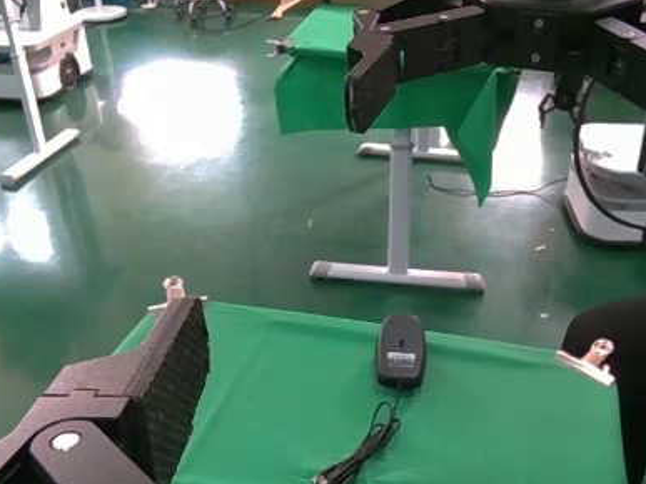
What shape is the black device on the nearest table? A rounded rectangle
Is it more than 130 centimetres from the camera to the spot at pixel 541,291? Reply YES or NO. YES
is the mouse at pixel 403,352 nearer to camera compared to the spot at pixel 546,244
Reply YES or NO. YES
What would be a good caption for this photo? A black corded device lies on a green cloth-covered table in front of a robot's gripper.
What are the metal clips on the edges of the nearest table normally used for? Holding cloth or papers in place
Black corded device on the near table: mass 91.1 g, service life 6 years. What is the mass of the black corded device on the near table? 91.1 g
